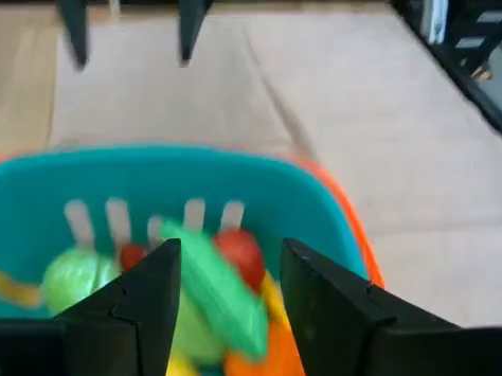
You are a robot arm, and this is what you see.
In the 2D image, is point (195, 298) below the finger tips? yes
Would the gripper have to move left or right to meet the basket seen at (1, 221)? left
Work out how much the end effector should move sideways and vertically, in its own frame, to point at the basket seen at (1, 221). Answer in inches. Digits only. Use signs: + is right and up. (-5.1, -1.1)
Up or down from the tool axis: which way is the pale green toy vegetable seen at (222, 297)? down
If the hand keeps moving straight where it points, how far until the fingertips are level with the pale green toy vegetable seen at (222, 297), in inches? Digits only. 2.7
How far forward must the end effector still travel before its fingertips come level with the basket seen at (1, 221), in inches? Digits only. 3.5
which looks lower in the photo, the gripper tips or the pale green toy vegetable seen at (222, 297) the pale green toy vegetable seen at (222, 297)
